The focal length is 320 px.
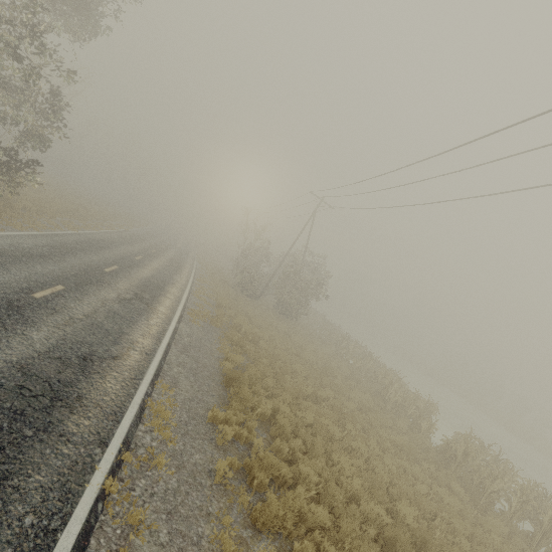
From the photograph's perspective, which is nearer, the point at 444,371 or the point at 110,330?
the point at 110,330

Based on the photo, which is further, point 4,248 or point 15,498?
point 4,248

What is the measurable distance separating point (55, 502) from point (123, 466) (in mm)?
1285

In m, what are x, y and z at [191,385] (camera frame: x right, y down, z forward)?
(-2.41, 3.13, 9.11)

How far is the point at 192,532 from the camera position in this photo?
16.0 ft

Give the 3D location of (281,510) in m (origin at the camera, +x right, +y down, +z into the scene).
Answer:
(0.08, 4.16, 5.70)

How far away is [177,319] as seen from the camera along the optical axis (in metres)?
13.5

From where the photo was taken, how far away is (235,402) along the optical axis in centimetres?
902

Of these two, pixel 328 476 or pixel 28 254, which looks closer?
pixel 328 476

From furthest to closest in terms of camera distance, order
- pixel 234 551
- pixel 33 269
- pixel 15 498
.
1. pixel 33 269
2. pixel 234 551
3. pixel 15 498

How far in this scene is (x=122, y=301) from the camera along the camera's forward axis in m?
11.7

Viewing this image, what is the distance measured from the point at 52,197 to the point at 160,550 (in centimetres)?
2883

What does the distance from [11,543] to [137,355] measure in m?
5.41

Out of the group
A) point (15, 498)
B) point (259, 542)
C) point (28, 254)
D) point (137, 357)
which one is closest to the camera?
point (15, 498)

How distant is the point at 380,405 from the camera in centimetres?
1790

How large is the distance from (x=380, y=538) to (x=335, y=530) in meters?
1.59

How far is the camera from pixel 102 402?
6187 mm

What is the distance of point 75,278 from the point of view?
11417mm

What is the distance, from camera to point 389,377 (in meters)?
20.5

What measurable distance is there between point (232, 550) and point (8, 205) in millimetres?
18629
